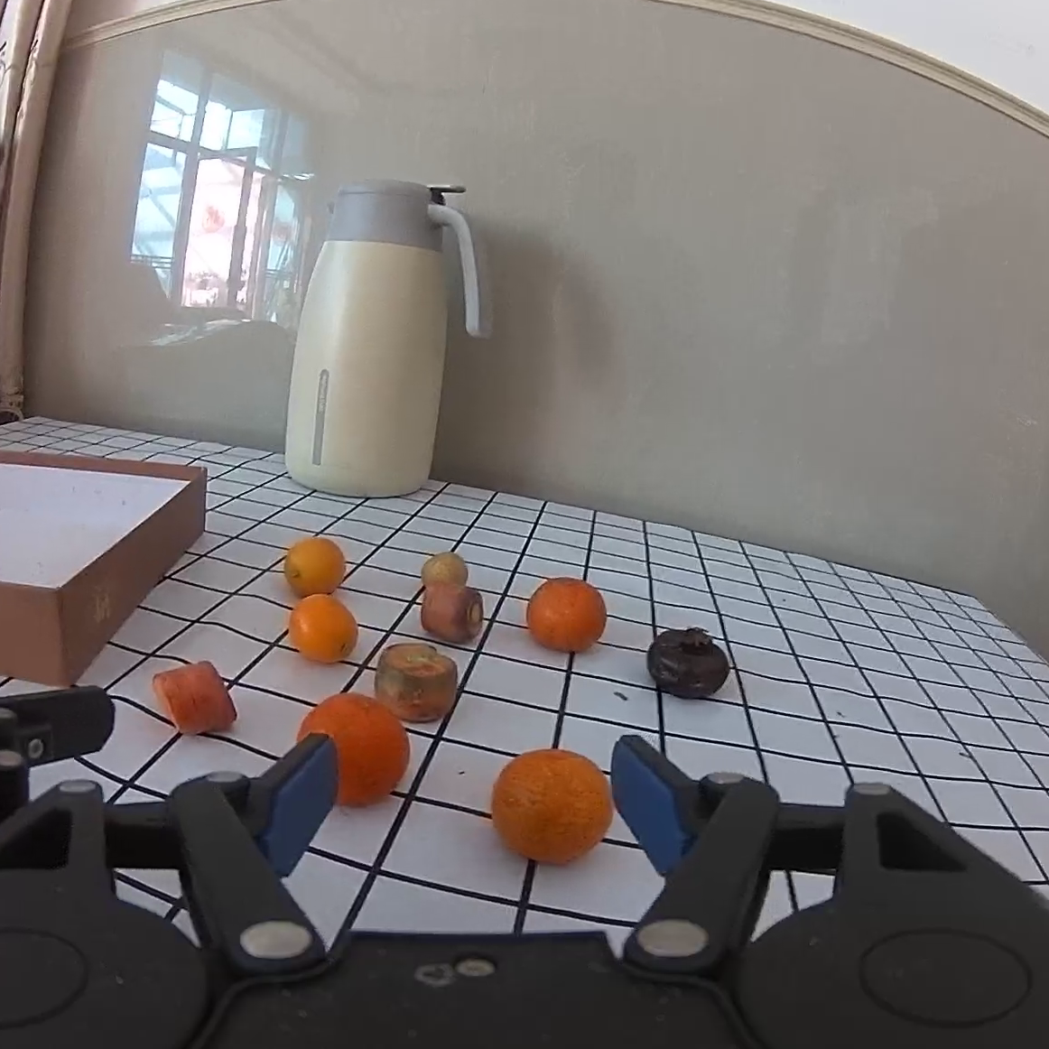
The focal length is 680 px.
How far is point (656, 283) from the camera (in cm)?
58.3
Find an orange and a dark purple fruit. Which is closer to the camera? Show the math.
Orange: pixel (369, 739), depth ~ 22.1 cm
Dark purple fruit: pixel (685, 662), depth ~ 32.3 cm
Comparison: 22.1 < 32.3
Answer: orange
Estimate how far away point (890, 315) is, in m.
0.536
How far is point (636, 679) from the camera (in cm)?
34.3
